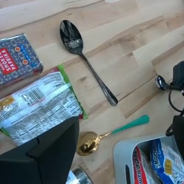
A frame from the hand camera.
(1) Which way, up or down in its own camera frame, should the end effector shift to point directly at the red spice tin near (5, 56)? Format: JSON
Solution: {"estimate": "up"}
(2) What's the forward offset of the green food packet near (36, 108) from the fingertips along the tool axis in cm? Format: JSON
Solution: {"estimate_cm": 14.0}
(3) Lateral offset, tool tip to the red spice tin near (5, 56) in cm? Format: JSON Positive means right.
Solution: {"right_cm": -17.1}
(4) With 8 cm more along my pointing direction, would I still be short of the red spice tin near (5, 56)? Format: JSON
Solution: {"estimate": true}
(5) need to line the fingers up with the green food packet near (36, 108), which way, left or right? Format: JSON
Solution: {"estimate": "left"}
